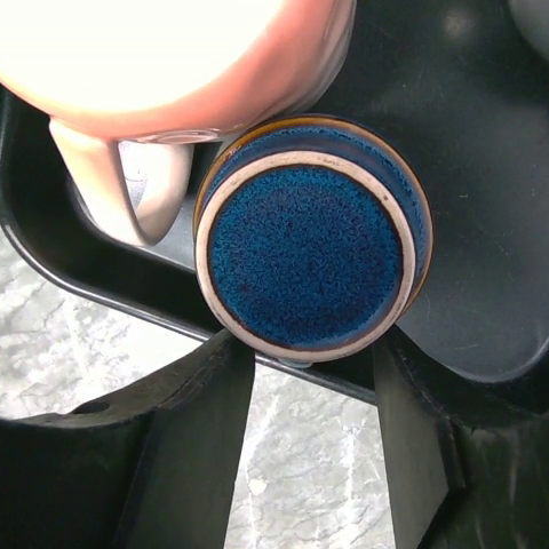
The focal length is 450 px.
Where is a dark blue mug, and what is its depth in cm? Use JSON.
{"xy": [310, 235], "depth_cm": 10.0}
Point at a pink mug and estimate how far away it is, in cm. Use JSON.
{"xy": [173, 47], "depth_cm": 7.9}
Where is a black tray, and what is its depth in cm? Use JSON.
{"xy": [526, 287], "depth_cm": 18.4}
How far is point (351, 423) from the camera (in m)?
0.212
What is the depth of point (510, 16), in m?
0.154
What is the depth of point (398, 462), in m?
0.090
